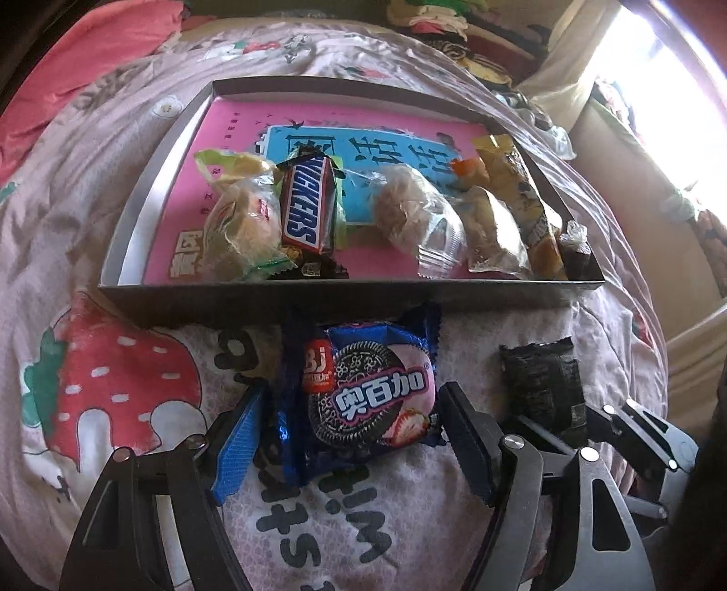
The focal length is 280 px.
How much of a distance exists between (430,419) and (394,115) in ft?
0.878

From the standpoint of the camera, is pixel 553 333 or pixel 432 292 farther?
pixel 553 333

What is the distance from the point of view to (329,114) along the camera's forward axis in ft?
0.676

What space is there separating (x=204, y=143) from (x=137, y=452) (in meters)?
0.201

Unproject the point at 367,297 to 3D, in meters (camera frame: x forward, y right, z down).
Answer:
(0.108, 0.004, -0.005)

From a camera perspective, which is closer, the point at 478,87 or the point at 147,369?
the point at 147,369

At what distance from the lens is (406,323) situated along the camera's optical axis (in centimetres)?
11.9

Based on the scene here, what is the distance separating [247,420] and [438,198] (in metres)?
0.125

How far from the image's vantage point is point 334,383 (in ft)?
0.313

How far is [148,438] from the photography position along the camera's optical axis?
8.5cm

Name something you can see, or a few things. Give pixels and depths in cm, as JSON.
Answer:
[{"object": "blue cookie packet", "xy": [363, 391], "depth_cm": 9.8}, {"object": "tray", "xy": [345, 293], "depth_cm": 10.3}]

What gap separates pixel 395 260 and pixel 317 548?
144 millimetres

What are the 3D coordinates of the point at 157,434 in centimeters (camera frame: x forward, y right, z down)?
(8.7, -8.4, 5.2)

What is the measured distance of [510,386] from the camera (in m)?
0.131

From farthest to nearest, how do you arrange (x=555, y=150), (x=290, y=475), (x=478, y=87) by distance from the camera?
(x=555, y=150) → (x=478, y=87) → (x=290, y=475)

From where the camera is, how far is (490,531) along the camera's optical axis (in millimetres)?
45

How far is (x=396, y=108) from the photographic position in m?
0.229

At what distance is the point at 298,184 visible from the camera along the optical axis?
0.119 metres
